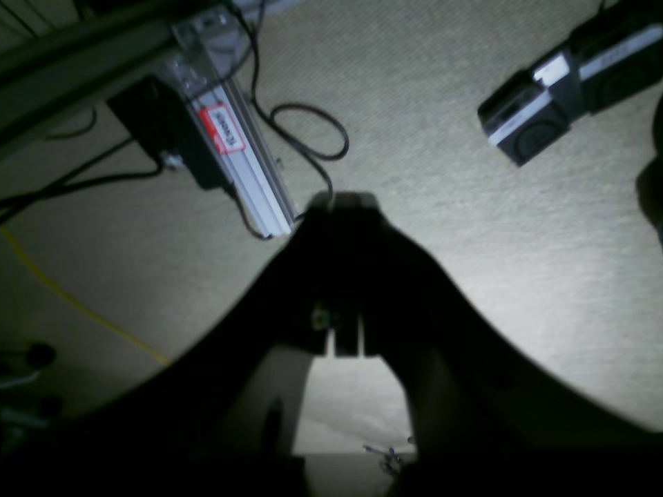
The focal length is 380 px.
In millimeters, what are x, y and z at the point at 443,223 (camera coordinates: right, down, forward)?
(217, -49, 720)

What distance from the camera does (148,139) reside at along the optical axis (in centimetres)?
63.8

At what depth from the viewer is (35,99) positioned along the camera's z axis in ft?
1.000

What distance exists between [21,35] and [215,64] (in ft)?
1.300

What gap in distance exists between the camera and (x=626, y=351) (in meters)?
0.865

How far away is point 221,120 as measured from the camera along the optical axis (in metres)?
0.598

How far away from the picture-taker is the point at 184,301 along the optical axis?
3.304 feet

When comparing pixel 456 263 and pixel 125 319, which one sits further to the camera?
pixel 125 319

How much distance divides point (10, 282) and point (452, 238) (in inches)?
45.71

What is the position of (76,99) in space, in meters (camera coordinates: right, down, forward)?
(-0.215, -0.126, 0.334)

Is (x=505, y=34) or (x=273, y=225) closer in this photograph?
(x=505, y=34)

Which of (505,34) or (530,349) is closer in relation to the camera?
(505,34)

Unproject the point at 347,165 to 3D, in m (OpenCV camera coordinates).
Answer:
(0.030, -0.148, 0.675)

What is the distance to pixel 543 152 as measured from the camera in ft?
1.981

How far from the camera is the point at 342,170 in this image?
68.4cm

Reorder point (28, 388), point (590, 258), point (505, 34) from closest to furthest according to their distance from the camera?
point (505, 34) → point (590, 258) → point (28, 388)

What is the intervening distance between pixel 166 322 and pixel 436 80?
92.1cm

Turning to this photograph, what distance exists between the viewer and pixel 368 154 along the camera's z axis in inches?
25.78

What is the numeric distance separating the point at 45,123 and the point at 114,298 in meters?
0.851

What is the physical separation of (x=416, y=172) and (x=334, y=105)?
0.600ft

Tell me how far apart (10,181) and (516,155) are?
1.039 metres

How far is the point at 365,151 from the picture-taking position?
654 millimetres

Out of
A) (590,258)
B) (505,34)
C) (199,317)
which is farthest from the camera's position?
(199,317)
